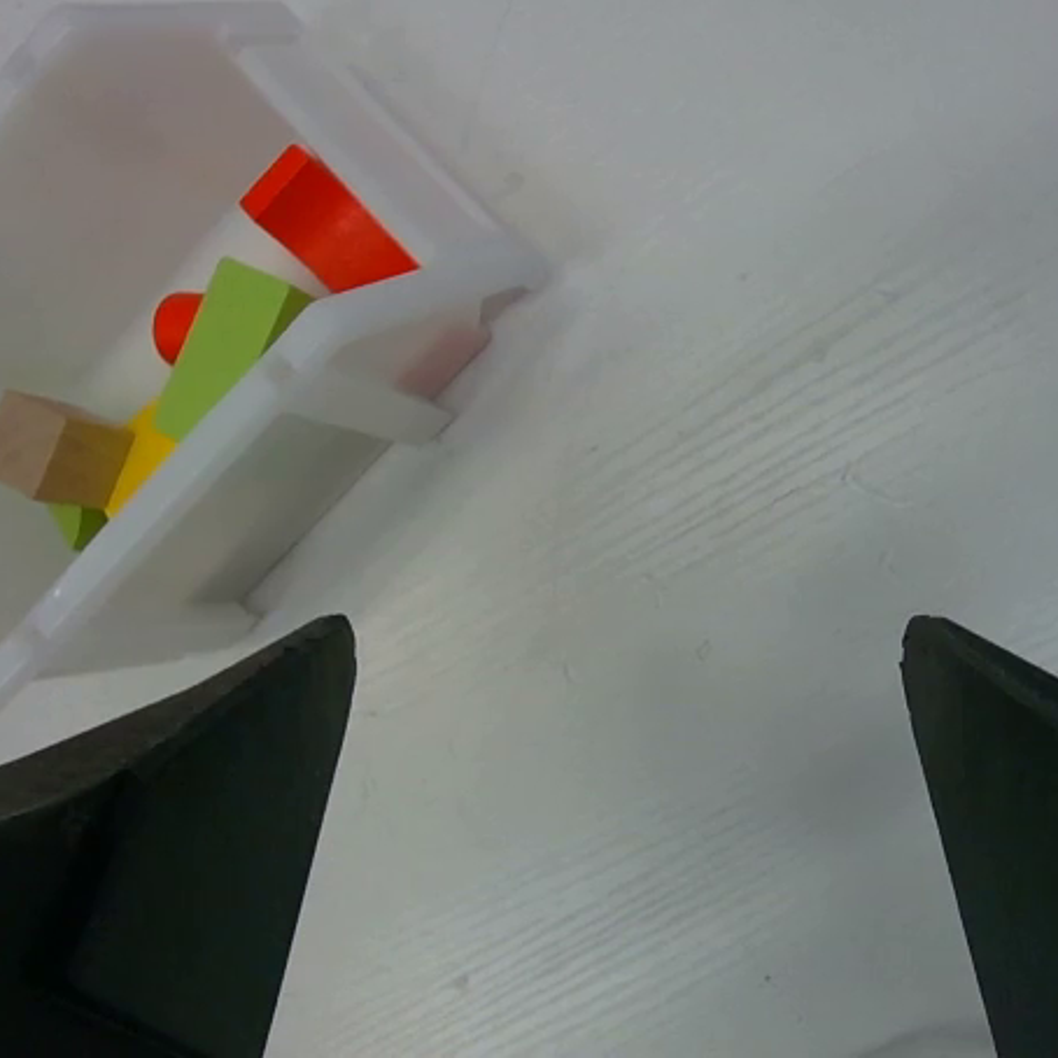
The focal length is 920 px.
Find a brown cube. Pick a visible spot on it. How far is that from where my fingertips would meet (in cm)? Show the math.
Where the fingertips would meet: at (632, 623), depth ≈ 14.9 cm
Brown cube: at (50, 450), depth ≈ 23.9 cm
Ahead = object depth - fingertip depth = 23.9 - 14.9 = 9.0 cm
Right of the fingertips ≈ -15.4 cm
Down from the fingertips ≈ -3.4 cm
Distance = sqrt(ahead^2 + right^2 + down^2) = sqrt(9.0^2 + (-15.4)^2 + (-3.4)^2) = 18.2 cm
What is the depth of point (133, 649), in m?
0.244
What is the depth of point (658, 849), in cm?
24.7
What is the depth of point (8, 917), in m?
0.068
